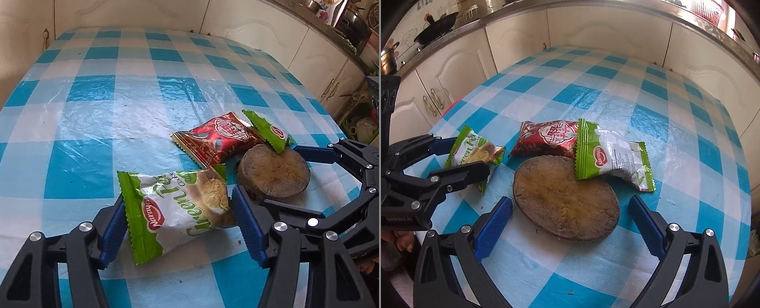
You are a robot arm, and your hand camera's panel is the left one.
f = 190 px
Q: Estimate depth: the surface at (142, 65). Answer in a sentence.
A: From where the picture was taken, the surface at (142, 65) is about 250 mm away.
Q: Estimate depth: the surface at (145, 163). Answer in a sentence.
A: From where the picture was taken, the surface at (145, 163) is about 148 mm away.
Q: Estimate depth: the surface at (244, 170). Answer in a sentence.
A: From where the picture was taken, the surface at (244, 170) is about 148 mm away.
Q: Estimate depth: the surface at (141, 88). Answer in a sentence.
A: From where the picture was taken, the surface at (141, 88) is about 211 mm away.
Q: Estimate depth: the surface at (298, 157). Answer in a sentence.
A: From where the picture was taken, the surface at (298, 157) is about 176 mm away.
Q: Estimate depth: the surface at (92, 89). Answer in a sentence.
A: From where the picture was taken, the surface at (92, 89) is about 189 mm away.
Q: How far is the surface at (145, 163) located from the surface at (141, 88)? Answer in a sentence.
A: Measured point to point, the surface at (145, 163) and the surface at (141, 88) are 110 mm apart.
